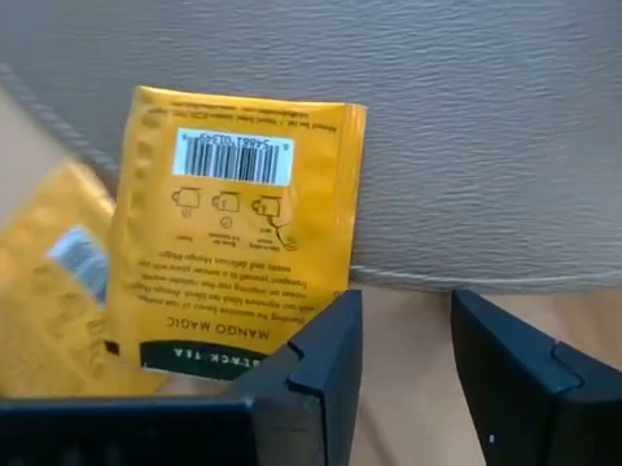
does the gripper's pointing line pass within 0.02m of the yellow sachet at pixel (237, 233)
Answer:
no
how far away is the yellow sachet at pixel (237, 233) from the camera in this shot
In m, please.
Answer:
0.104m.
